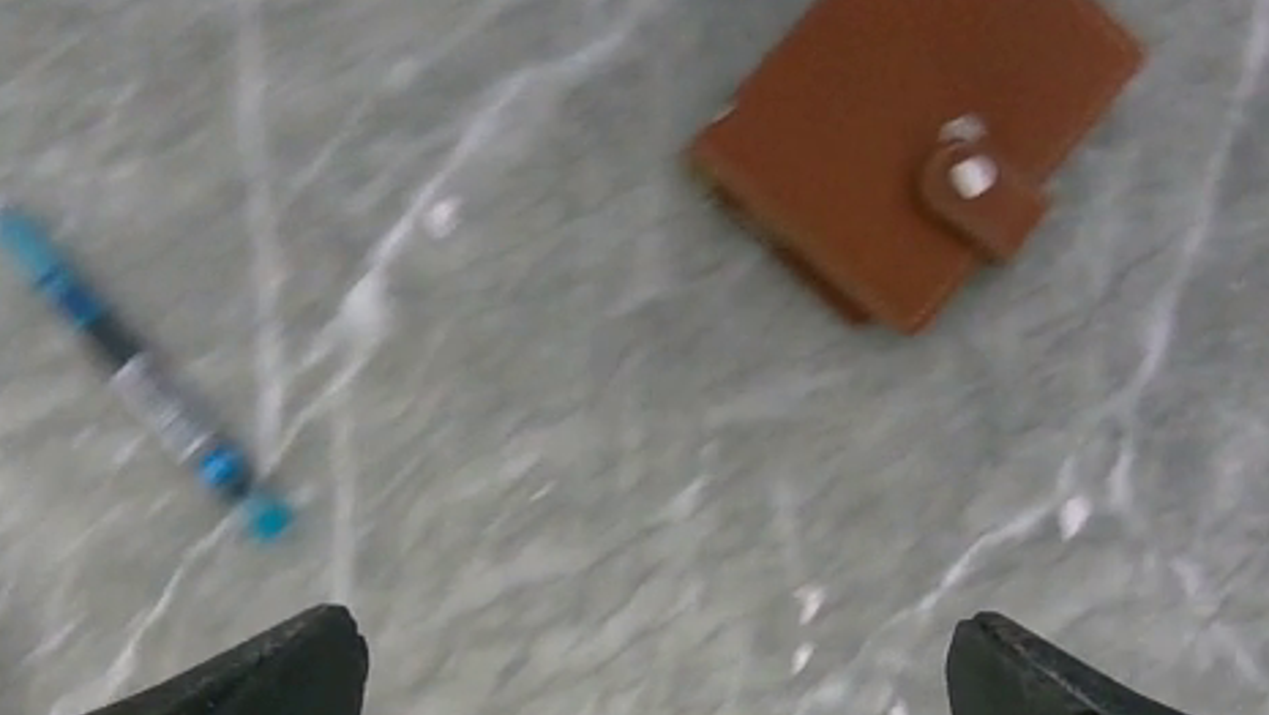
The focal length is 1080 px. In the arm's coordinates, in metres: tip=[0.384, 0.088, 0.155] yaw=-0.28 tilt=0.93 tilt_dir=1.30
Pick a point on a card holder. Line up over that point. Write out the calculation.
Card holder: pixel (888, 148)
Spot straight below the gripper: (687, 589)
Offset right in the image ≈ 0.054 m
Offset up in the image ≈ 0.117 m
Image right, in the arm's axes = (cos(yaw), sin(yaw)) = (cos(-0.28), sin(-0.28)) = (0.961, -0.276)
Image up, in the arm's axes = (-sin(yaw), cos(yaw)) = (0.276, 0.961)
Move = offset right × image right + offset up × image up = 0.054 × (0.961, -0.276) + 0.117 × (0.276, 0.961) = (0.084, 0.098) m
Goal = tip + move = (0.384, 0.088) + (0.084, 0.098) = (0.468, 0.186) m
Distance to move = √(0.084² + 0.098²) = 0.129 m
Already lined up (within 0.02 m)? 0.129 ≥ 0.02, so no
